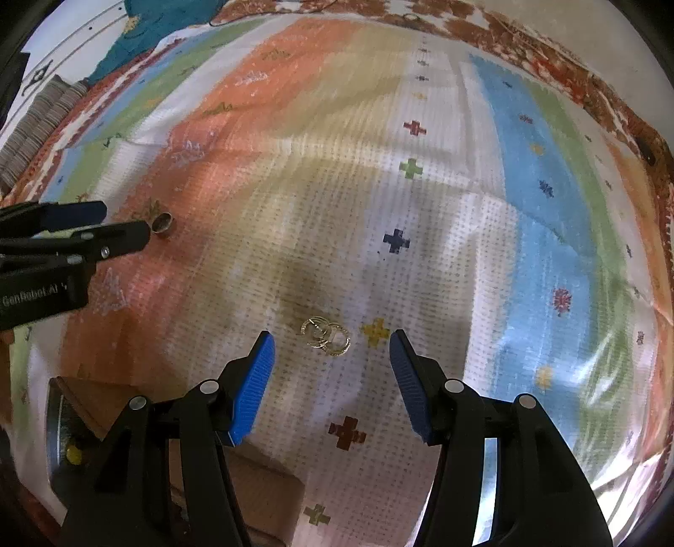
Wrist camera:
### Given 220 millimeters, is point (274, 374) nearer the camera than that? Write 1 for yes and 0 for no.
1

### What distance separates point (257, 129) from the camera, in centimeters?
18.8 centimeters.

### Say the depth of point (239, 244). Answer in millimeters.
155 millimeters.

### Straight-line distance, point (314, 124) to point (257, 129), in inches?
1.9 inches.

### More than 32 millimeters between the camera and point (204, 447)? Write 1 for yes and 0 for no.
1

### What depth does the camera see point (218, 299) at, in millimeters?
145 millimeters.

